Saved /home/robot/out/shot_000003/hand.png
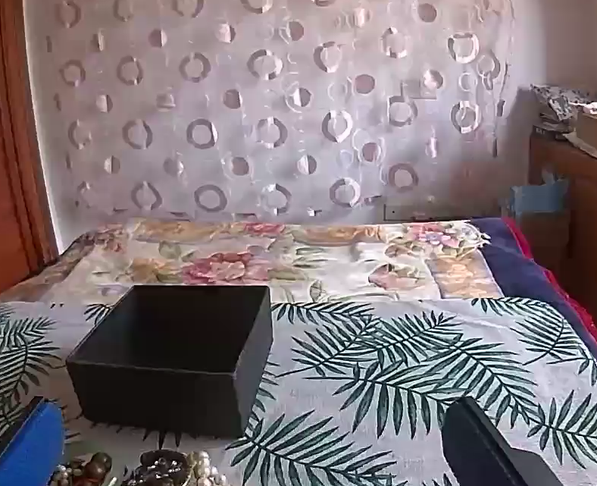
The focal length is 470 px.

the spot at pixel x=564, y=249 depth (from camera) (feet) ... 5.6
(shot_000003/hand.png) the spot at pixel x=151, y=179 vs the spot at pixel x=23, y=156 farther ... spot at pixel x=151, y=179
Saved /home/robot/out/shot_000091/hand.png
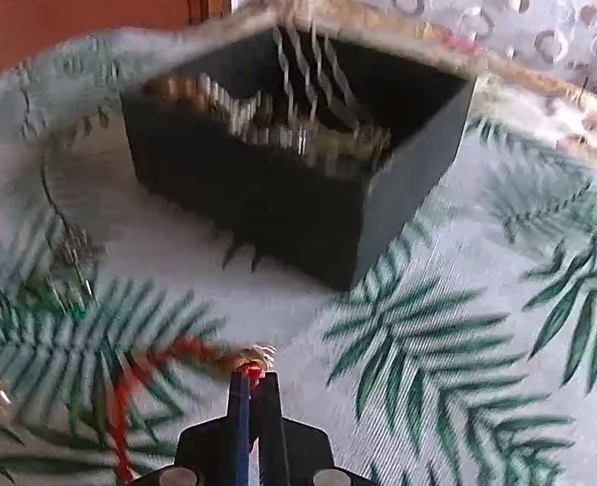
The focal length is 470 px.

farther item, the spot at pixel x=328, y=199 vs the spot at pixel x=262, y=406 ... spot at pixel x=328, y=199
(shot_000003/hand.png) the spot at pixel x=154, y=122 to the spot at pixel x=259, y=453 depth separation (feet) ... 6.1
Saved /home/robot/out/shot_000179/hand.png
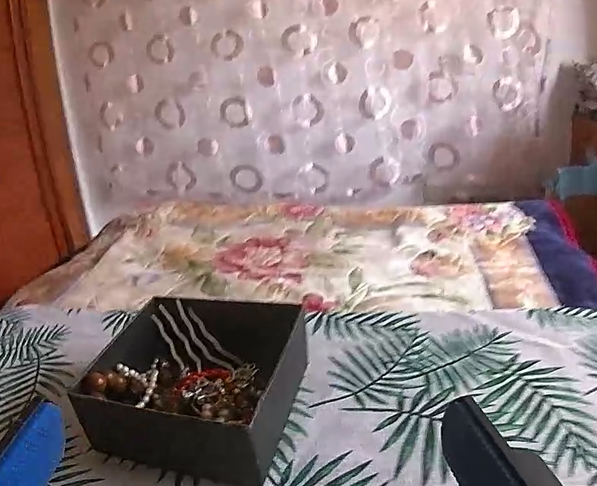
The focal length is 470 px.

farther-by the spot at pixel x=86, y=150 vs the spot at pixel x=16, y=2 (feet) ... 3.8
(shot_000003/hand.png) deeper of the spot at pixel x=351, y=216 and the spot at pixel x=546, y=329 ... spot at pixel x=351, y=216
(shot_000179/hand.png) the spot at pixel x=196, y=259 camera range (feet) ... 4.1
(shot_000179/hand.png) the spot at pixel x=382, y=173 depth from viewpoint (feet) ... 7.0
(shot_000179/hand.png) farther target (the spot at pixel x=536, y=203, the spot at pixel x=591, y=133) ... spot at pixel x=591, y=133
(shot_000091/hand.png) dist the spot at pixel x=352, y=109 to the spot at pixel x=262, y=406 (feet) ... 0.6
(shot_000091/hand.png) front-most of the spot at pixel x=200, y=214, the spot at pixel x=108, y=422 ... spot at pixel x=108, y=422
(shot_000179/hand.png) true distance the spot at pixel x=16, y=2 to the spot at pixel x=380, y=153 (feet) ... 5.3
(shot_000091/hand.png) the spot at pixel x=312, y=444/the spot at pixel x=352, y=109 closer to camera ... spot at pixel x=312, y=444
